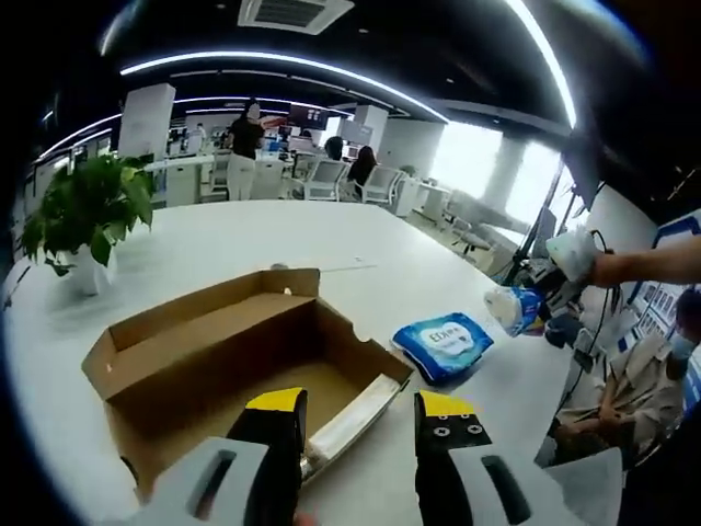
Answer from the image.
I'd like to know which is nearer the camera: the spot at pixel (254, 379) or the open shoe box @ (220, 351).

From the camera's viewpoint, the closer of the spot at pixel (254, 379) and the open shoe box @ (220, 351) is the open shoe box @ (220, 351).

Determine the distance from the open shoe box @ (220, 351) to the spot at pixel (519, 225). (in feet) No need to be exact.

As the crow flies, the open shoe box @ (220, 351) to the spot at pixel (519, 225) is 14 ft.

The spot at pixel (475, 207) is it farther from camera than the spot at pixel (311, 370)?

yes

The spot at pixel (394, 134) — depth? (in feet) No need to be exact.

The depth at the spot at pixel (394, 134) is 16 ft.

Depth reading at the spot at pixel (519, 225)? (in feet) No need to be exact.

Judging by eye, the spot at pixel (519, 225) is 11 ft from the camera.

How far from the camera would you say the spot at pixel (487, 209) is? (in feet) No need to be exact.

The distance between the camera and the spot at pixel (487, 209) comes out to 12 ft.

How far is the spot at pixel (475, 207) from the spot at pixel (174, 363)? (in feet) No need to be exact.

The spot at pixel (475, 207) and the spot at pixel (174, 363) are 15 ft apart.

